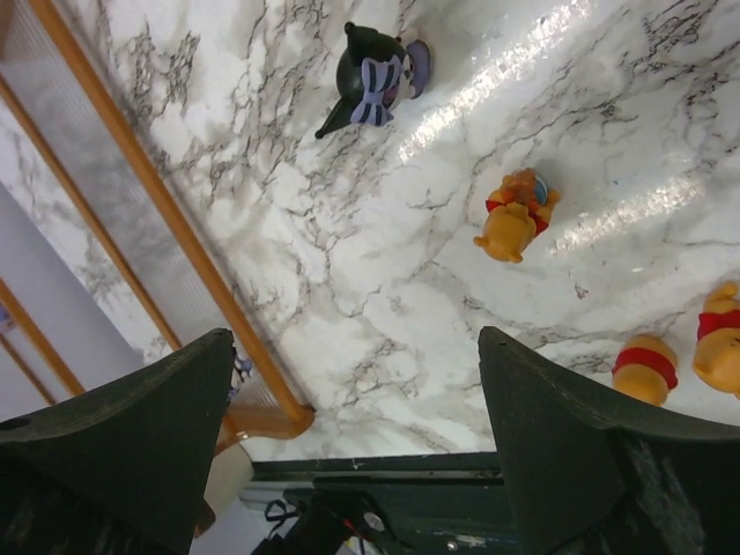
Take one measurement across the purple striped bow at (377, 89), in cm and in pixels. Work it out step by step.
Actual size ≈ 2.7 cm
Edges: (370, 124), (383, 62)
Size in the image = sqrt((383 - 370)^2 + (124 - 62)^2) = 63 px
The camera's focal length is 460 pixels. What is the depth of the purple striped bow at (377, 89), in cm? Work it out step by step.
Depth = focal length * actual size / size in the image = 460 * 2.7 / 63 = 19.7 cm
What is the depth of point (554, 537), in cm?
8.8
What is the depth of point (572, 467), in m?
0.080
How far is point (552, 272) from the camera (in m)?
0.253
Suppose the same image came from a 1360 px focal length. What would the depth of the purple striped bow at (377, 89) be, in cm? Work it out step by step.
Depth = focal length * actual size / size in the image = 1360 * 2.7 / 63 = 58.3 cm
